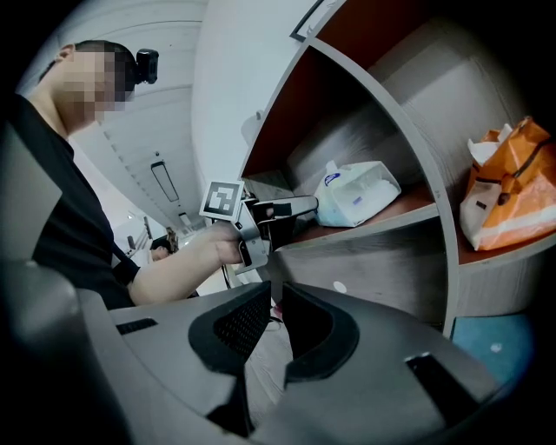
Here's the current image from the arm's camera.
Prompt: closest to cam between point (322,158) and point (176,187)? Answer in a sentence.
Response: Looking at point (322,158) and point (176,187), what sits nearer the lens is point (322,158).

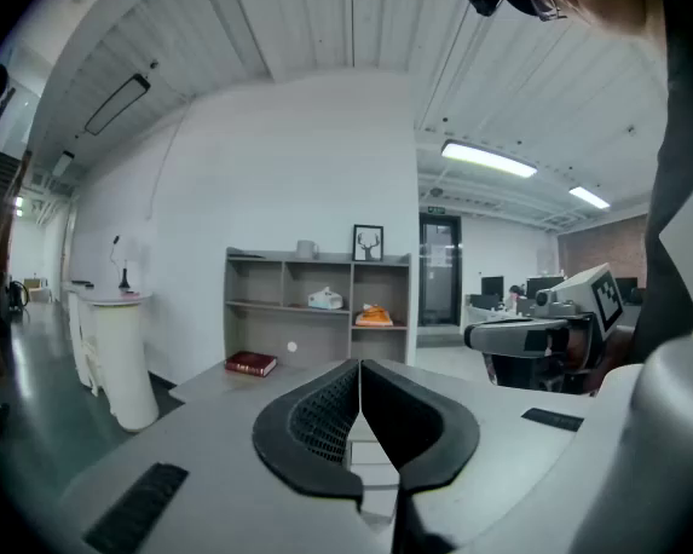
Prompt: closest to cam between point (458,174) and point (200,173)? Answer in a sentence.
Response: Looking at point (458,174) and point (200,173), what sits nearer the lens is point (200,173).

